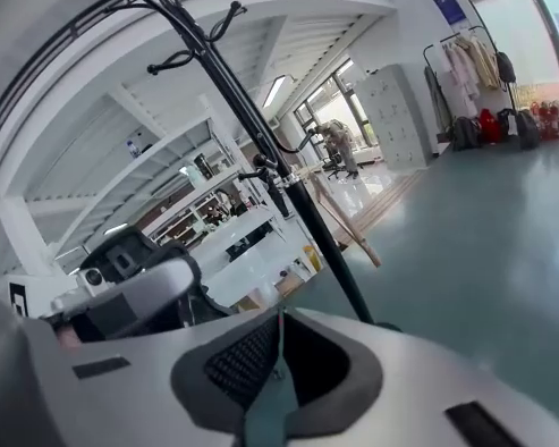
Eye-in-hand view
### Who is nearer to the camera, the point at x=414, y=151 or the point at x=382, y=178?
The point at x=414, y=151.

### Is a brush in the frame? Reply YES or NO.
NO.

### Point to any pole.
x=312, y=224

### Which one's nearer, the point at x=373, y=225 or the point at x=223, y=134?
The point at x=223, y=134.

